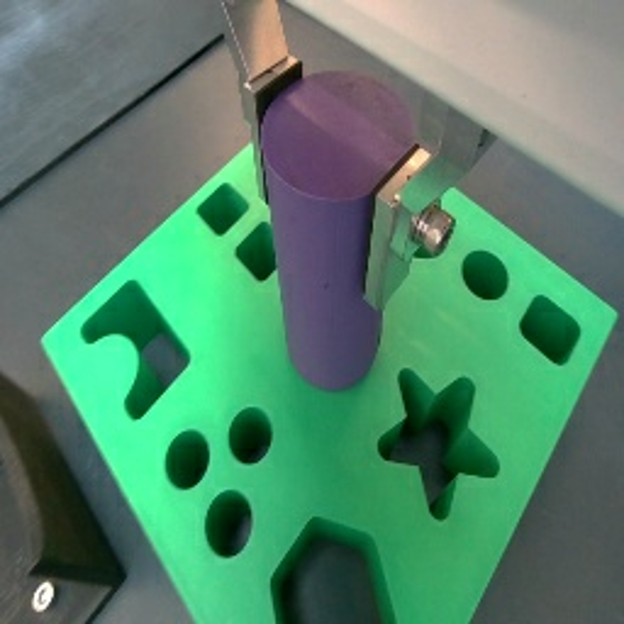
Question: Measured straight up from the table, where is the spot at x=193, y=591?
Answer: 2.0 in

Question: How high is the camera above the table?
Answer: 9.2 in

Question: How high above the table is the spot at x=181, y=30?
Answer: 0.7 in

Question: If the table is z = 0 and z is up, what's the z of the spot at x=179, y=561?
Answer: 2.0 in

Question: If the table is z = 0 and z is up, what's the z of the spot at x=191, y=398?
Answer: 1.9 in

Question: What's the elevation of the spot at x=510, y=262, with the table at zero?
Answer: 2.0 in

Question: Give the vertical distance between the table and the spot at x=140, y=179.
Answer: 0.0 in

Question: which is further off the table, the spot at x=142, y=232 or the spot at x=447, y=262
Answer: the spot at x=447, y=262

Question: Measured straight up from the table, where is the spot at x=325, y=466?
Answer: 1.9 in

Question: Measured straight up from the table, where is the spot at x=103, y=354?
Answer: 1.9 in

